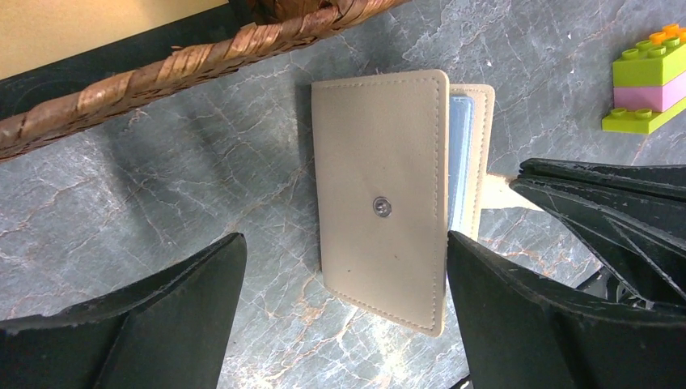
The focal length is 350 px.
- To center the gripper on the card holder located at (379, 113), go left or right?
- Right.
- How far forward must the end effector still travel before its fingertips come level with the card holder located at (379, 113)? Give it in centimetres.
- ~3.4 centimetres.
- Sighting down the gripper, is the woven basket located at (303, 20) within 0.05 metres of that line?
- Nope.
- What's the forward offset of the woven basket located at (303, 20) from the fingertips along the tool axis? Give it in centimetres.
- ~0.5 centimetres.
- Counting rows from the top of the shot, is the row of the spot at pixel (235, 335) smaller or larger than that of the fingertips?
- Larger.
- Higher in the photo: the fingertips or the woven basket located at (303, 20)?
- The woven basket located at (303, 20).
